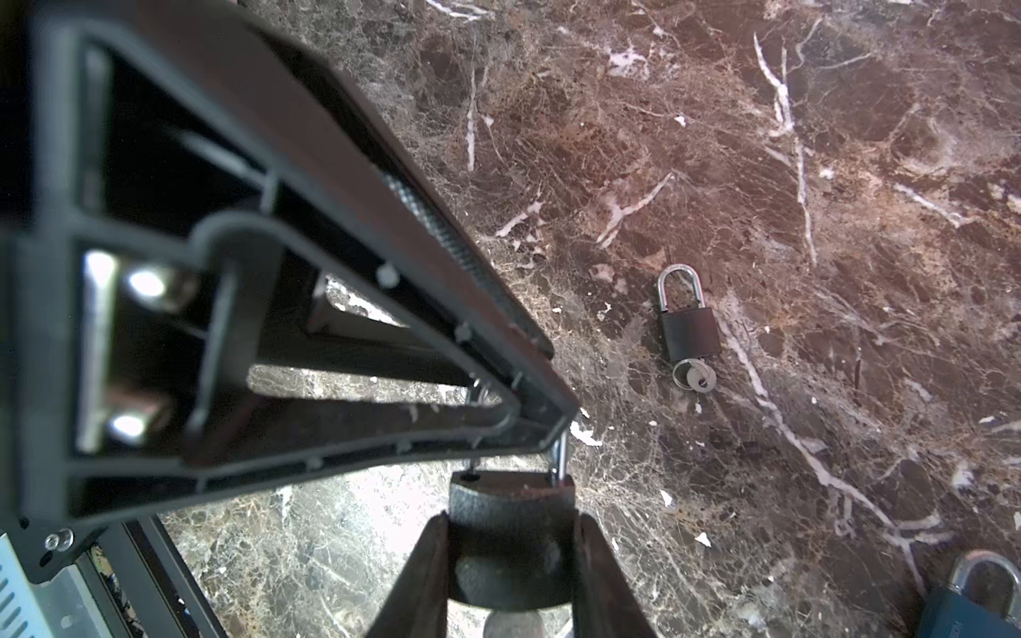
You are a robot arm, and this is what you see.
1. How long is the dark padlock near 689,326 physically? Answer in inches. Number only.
2.4
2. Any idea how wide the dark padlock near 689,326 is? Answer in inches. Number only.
1.1
